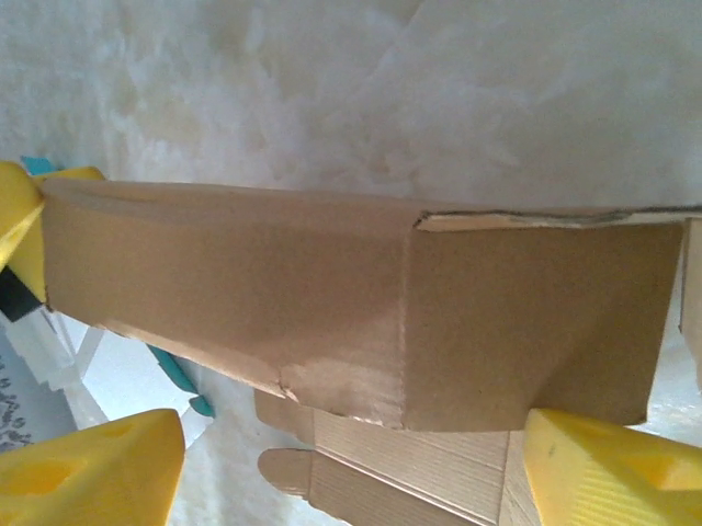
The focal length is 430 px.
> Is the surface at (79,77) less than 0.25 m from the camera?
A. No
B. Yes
A
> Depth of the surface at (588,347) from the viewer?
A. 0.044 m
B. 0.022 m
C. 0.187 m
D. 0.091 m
D
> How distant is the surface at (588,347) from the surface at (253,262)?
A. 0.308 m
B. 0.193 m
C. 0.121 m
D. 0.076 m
D
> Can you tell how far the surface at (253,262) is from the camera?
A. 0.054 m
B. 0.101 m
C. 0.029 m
B
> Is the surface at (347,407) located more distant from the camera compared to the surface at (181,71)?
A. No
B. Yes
A
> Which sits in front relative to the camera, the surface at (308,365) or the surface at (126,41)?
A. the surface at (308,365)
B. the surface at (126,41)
A
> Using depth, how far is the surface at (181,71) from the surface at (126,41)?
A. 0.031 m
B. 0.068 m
B
